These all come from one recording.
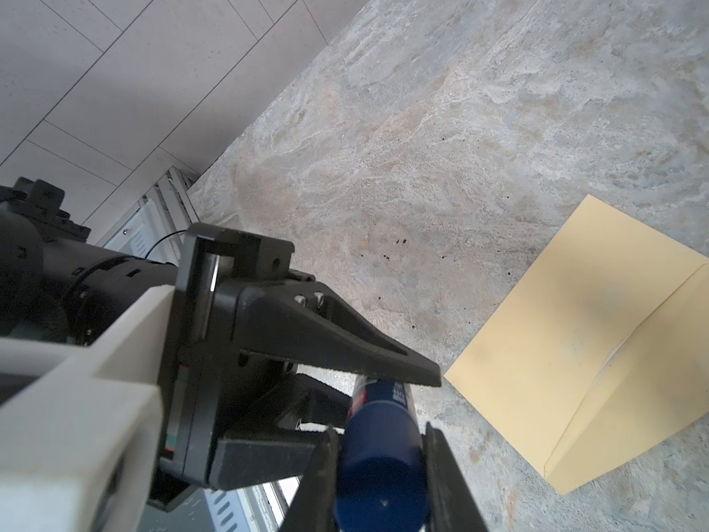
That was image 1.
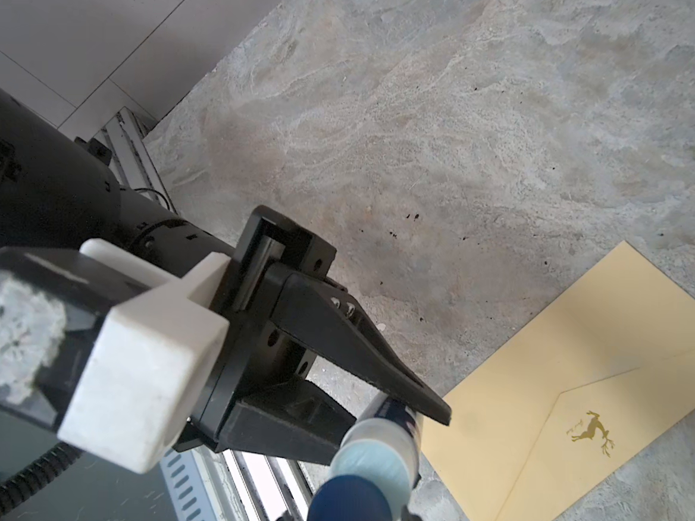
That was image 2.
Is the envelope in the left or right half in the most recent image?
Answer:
Right
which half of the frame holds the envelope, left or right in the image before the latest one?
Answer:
Right
